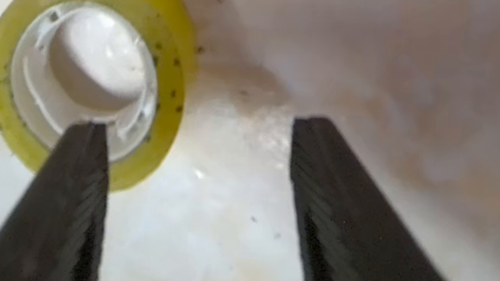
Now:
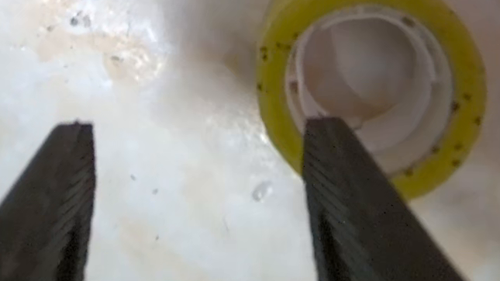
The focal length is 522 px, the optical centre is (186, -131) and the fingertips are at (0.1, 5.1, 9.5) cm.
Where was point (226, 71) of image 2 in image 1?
[367, 119]
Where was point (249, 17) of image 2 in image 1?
[397, 64]
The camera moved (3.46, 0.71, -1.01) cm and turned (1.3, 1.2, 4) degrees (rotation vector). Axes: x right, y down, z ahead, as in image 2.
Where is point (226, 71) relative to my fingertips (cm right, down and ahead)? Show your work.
Same point in image 1: (367, 119)
Lens distortion: small
Corrected for the turn = (367, 119) rotated by (-1.3, -1.2, -4) degrees = (374, 119)
Shift in x = 374 - 226 = 148 px
Pixels from centre = 374 - 186 = 188 px
Depth = (focal length × move right - pixels from centre × move ahead) / shift = (522 × 3.46 - 188 × (-1.01)) / 148 = (1806.12 - (-189.88)) / 148 = 1996 / 148 = 13.5 cm
Right of the camera ≈ 1.0 cm
Down from the camera ≈ 4.9 cm
Offset = (right, down, depth) - fingertips = (1.0, 4.9, 13.5) - (0.1, 5.1, 9.5) = (0.9, -0.2, 4.0) cm
If I closed now, would that point be between the fingertips? no
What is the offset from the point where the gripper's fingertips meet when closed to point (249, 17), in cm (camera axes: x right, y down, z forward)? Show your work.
Same point in image 1: (397, 64)
Lens distortion: small
Corrected for the turn = (397, 64) rotated by (-1.3, -1.2, -4) degrees = (400, 61)
Shift in x = 400 - 249 = 151 px
Pixels from centre = 400 - 186 = 214 px
Depth = (focal length × move right - pixels from centre × move ahead) / shift = (522 × 3.46 - 214 × (-1.01)) / 151 = (1806.12 - (-216.14)) / 151 = 2022.26 / 151 = 13.4 cm
Right of the camera ≈ 1.6 cm
Down from the camera ≈ 3.5 cm
Offset = (right, down, depth) - fingertips = (1.6, 3.5, 13.4) - (0.1, 5.1, 9.5) = (1.5, -1.6, 3.9) cm
If I closed now, would that point be between the fingertips? no
